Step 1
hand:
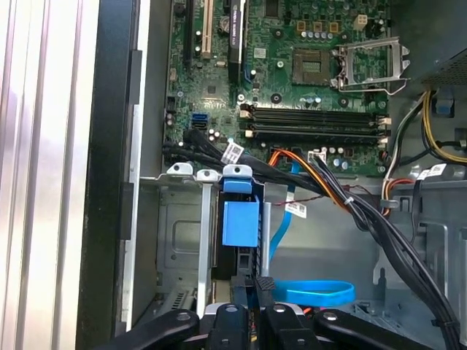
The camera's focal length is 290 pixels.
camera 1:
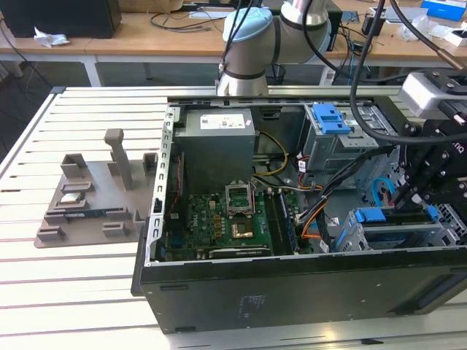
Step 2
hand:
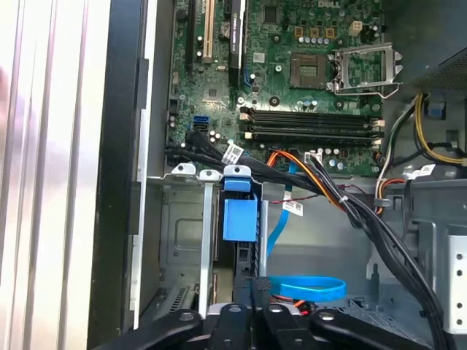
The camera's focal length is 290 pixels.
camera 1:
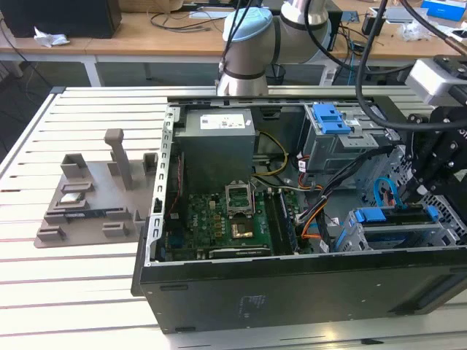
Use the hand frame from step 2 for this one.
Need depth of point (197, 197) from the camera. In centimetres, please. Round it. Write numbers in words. Thirty-four centimetres
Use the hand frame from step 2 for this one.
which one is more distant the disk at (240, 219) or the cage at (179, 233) The cage
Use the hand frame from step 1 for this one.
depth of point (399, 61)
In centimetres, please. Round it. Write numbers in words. Twenty-nine centimetres
